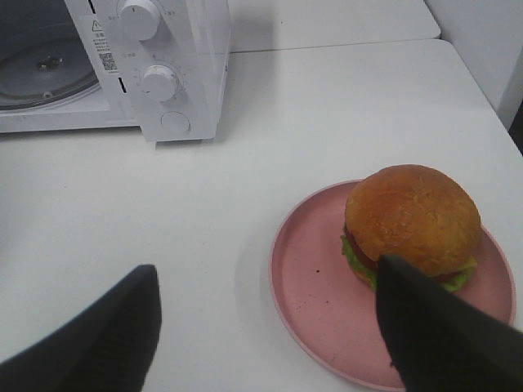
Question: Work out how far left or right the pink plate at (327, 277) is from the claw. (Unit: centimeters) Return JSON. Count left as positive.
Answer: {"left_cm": -6.7}

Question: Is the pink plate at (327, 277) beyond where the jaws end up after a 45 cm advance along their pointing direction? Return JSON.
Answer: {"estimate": false}

